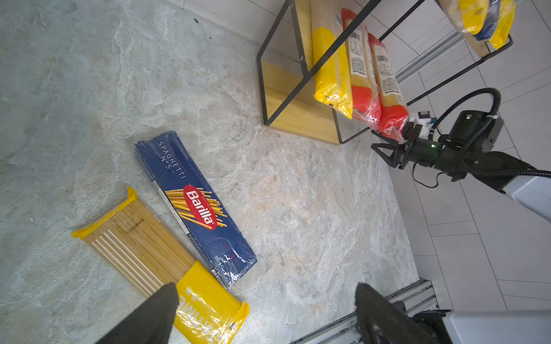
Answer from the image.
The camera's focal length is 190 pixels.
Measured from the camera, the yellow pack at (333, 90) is 341mm away.
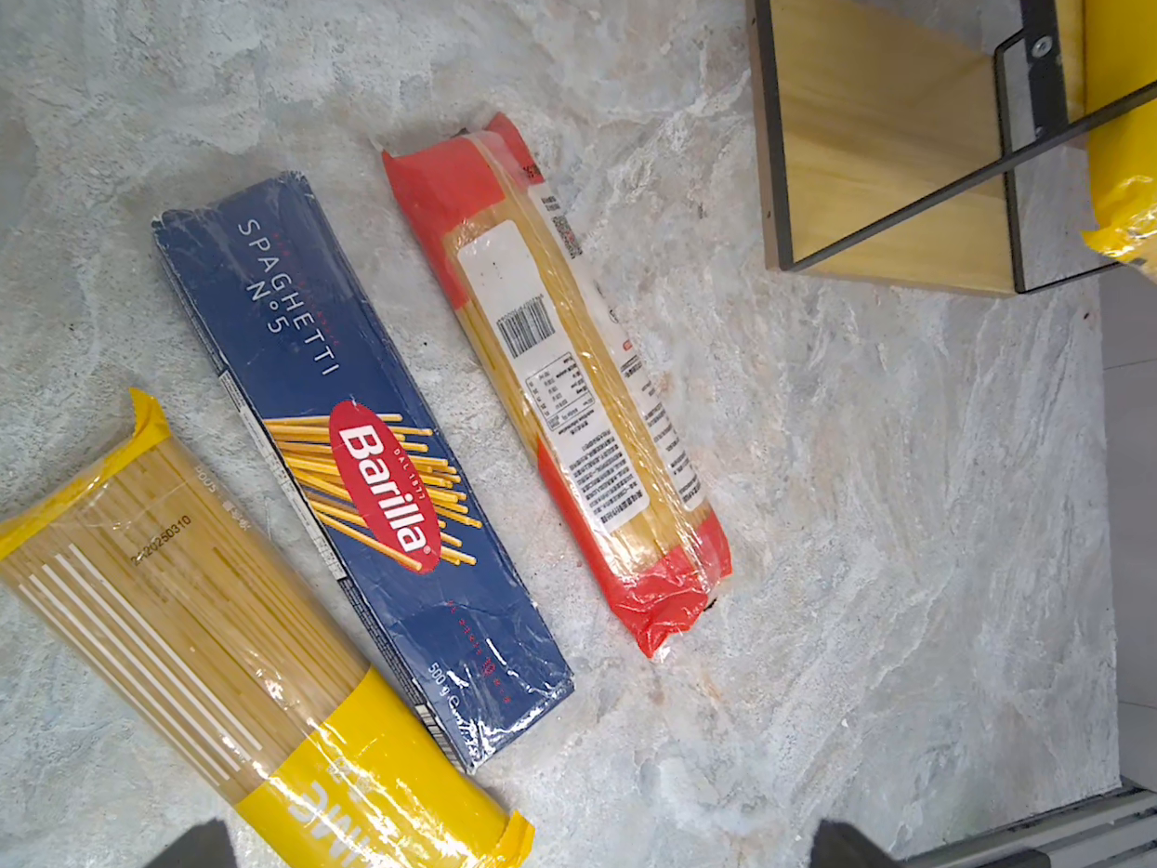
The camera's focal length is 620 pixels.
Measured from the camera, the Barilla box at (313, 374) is 279mm away.
